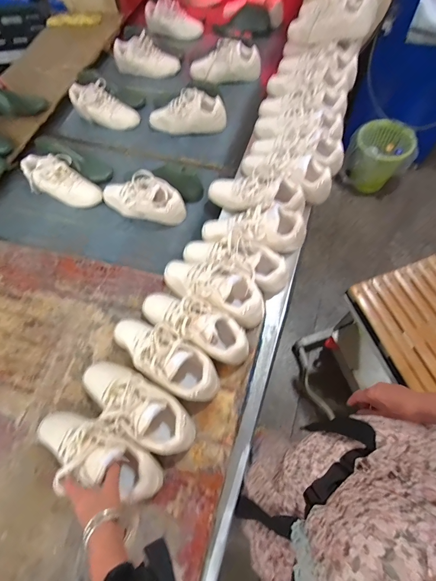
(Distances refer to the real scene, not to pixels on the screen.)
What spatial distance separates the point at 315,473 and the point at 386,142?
7.264 ft

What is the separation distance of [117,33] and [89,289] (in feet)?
4.197

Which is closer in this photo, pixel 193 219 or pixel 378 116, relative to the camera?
pixel 193 219

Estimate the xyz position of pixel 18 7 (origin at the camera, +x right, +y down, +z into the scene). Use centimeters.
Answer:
(-108.5, -154.0, 165.5)

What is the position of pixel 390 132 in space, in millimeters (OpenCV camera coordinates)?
(1093, -1000, 1921)

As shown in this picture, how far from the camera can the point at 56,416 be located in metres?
0.616

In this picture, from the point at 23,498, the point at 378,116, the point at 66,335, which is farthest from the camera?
the point at 378,116

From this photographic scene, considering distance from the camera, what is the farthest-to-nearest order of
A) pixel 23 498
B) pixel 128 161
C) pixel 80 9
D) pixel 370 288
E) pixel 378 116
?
pixel 378 116
pixel 80 9
pixel 128 161
pixel 370 288
pixel 23 498

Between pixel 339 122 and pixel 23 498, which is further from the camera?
pixel 339 122

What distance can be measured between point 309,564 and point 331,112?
111.3cm

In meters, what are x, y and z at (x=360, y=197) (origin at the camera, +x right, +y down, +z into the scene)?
(0.956, -0.627, 2.044)

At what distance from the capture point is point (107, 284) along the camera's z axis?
0.790m

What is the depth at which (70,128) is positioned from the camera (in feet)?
3.931

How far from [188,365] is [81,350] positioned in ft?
0.844

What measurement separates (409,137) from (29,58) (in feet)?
7.169

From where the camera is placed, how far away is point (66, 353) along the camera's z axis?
0.719m

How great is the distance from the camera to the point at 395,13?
1.478 m

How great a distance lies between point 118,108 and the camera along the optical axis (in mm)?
1148

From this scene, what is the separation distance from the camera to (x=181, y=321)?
0.627 metres

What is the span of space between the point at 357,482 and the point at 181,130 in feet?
3.837

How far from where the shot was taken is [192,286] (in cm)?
68.4

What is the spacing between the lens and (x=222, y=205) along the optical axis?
879 millimetres

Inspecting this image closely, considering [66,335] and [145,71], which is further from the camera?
[145,71]
